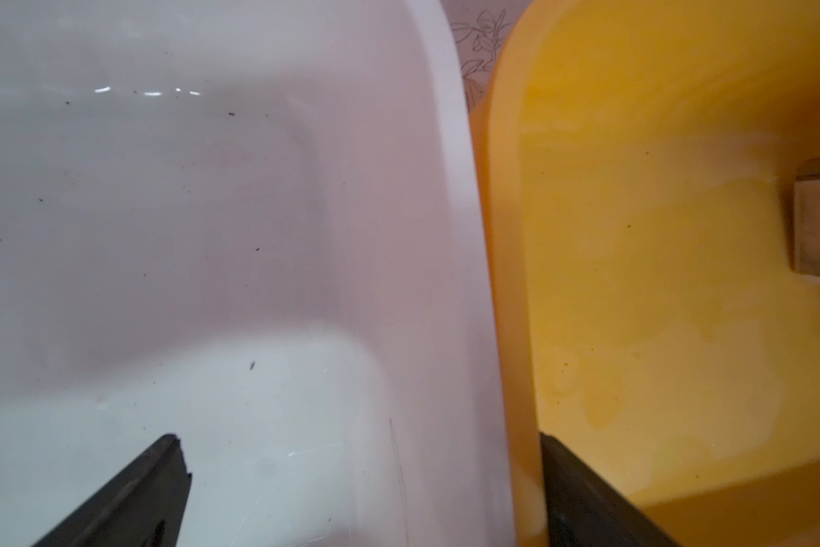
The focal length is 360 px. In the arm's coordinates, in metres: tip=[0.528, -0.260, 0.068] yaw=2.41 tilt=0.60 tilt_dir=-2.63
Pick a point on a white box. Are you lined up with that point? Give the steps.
White box: at (83, 190)
Going straight down, the gripper lands at: (338, 391)
Offset right in the picture ≈ -0.090 m
Offset up in the picture ≈ 0.069 m
Picture right, in the arm's axes = (cos(yaw), sin(yaw)) = (cos(2.41), sin(2.41)) = (-0.744, 0.668)
Picture up, in the arm's axes = (-sin(yaw), cos(yaw)) = (-0.668, -0.744)
Move = offset right × picture right + offset up × picture up = -0.090 × (-0.744, 0.668) + 0.069 × (-0.668, -0.744) = (0.021, -0.111) m
New position = tip + move = (0.528, -0.260) + (0.021, -0.111) = (0.549, -0.371) m
Distance to move = √(0.021² + (-0.111)²) = 0.113 m
Lined up (within 0.02 m)? 0.113 ≥ 0.02, so no
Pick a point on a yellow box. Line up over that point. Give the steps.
Yellow box: at (638, 245)
Going straight down, the gripper lands at: (338, 391)
Offset right in the picture ≈ 0.141 m
Offset up in the picture ≈ 0.054 m
Picture right, in the arm's axes = (cos(yaw), sin(yaw)) = (cos(2.41), sin(2.41)) = (-0.744, 0.668)
Picture up, in the arm's axes = (-sin(yaw), cos(yaw)) = (-0.668, -0.744)
Move = offset right × picture right + offset up × picture up = 0.141 × (-0.744, 0.668) + 0.054 × (-0.668, -0.744) = (-0.141, 0.054) m
New position = tip + move = (0.528, -0.260) + (-0.141, 0.054) = (0.387, -0.206) m
Distance to move = √((-0.141)² + 0.054²) = 0.151 m
Already lined up (within 0.02 m)? 0.151 ≥ 0.02, so no
